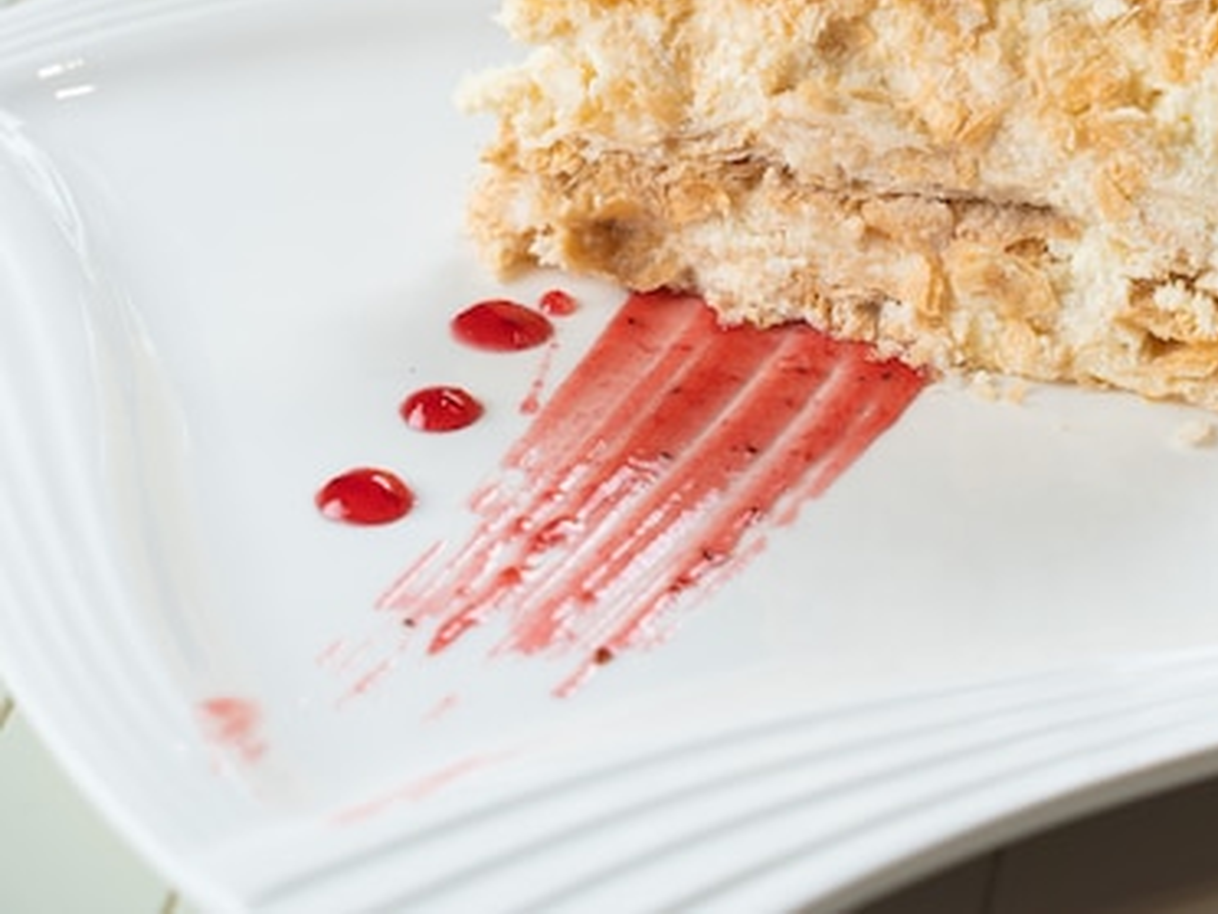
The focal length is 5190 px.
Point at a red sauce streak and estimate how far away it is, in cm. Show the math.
Position in the image: (649, 479)
Edge pixels: (414, 624), (866, 348)
Size in pixels = √((866 − 414)² + (624 − 348)²) = 530 px
True size ≈ 7.1 cm
Distance = focal length × true size ÷ size in pixels = 5190 × 7.1 ÷ 530 = 69.5 cm
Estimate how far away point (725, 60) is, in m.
0.723
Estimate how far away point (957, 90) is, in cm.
71.0
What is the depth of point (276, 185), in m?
0.758
